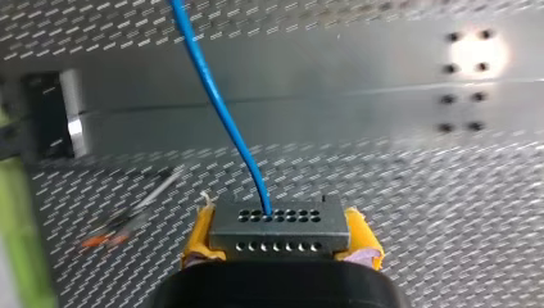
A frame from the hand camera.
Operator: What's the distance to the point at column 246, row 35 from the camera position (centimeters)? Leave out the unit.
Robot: 40.6
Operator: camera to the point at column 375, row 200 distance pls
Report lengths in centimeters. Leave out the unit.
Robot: 44.4
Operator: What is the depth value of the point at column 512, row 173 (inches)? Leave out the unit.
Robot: 16.6
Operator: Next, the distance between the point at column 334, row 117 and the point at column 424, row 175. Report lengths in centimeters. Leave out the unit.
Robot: 11.9
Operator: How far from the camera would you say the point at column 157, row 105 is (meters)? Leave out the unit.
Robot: 0.438
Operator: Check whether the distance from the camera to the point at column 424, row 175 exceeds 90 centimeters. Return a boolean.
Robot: false
